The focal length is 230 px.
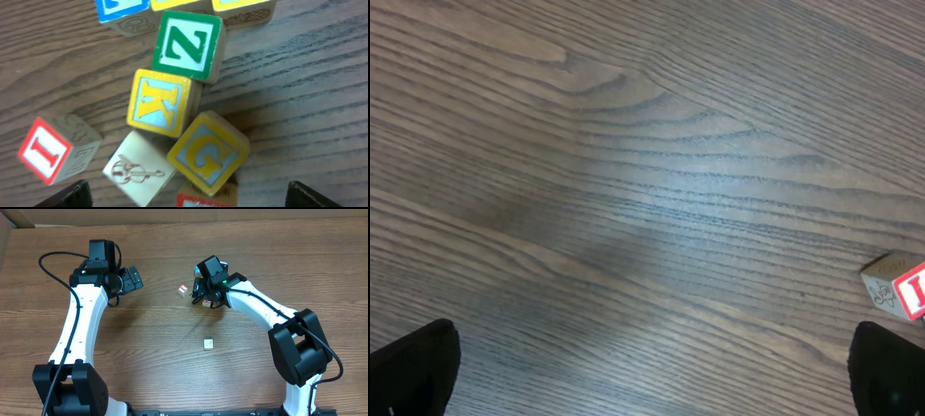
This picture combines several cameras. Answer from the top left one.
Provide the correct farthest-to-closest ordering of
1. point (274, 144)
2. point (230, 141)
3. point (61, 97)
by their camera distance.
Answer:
point (61, 97)
point (274, 144)
point (230, 141)

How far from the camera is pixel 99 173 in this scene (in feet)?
0.528

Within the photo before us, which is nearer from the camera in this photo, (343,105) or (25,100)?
(343,105)

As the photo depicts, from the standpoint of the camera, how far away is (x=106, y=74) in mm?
159

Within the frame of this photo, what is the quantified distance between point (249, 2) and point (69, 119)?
0.129 meters

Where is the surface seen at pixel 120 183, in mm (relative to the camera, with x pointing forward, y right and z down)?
(123, -34, 43)

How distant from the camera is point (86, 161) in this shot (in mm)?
156

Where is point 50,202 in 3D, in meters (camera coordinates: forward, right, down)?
(0.072, -0.042, 0.031)

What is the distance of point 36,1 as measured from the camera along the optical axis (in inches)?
6.83

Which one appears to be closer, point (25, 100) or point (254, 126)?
point (254, 126)

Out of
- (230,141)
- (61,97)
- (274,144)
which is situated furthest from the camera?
(61,97)

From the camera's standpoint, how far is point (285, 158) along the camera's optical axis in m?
0.130

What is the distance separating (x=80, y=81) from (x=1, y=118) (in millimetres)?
79

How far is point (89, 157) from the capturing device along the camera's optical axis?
158mm

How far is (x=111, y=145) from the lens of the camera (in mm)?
158

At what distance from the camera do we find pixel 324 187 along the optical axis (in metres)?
0.125

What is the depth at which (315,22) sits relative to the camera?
4.97 inches

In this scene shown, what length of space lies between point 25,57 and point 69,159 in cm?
9.6

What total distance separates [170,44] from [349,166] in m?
0.116

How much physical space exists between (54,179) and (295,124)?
0.467 feet

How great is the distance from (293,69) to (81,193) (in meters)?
0.121

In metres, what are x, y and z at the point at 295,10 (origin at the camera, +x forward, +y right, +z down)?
(0.129, 0.063, -0.052)

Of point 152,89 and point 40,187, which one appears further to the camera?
point 40,187
